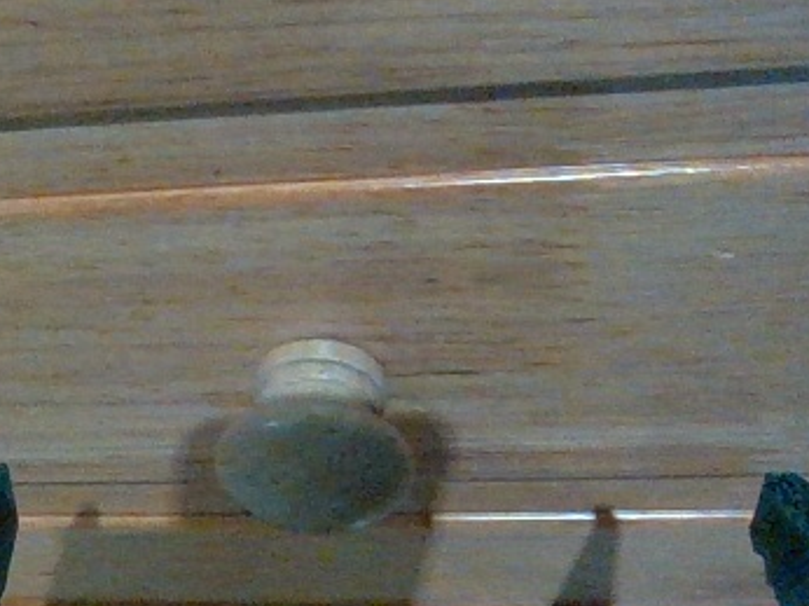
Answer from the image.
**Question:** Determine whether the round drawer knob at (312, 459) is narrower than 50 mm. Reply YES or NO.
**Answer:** YES

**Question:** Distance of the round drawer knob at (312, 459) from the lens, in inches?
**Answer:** Roughly 4.4 in from the viewpoint.

